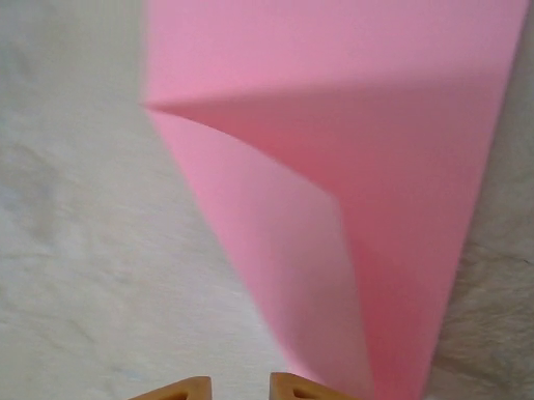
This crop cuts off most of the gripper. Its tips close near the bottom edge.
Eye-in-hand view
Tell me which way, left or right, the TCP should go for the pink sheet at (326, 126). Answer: Relative to my fingers, the pink sheet at (326, 126) is on my right.
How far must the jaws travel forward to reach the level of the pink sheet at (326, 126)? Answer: In the pointing direction, the distance still to close between the jaws and the pink sheet at (326, 126) is 3.3 cm.
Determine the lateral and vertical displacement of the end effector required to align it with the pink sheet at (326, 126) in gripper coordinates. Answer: The in-plane displacement from the gripper axis to the pink sheet at (326, 126) amounts to 2.0 cm right and 5.4 cm up.
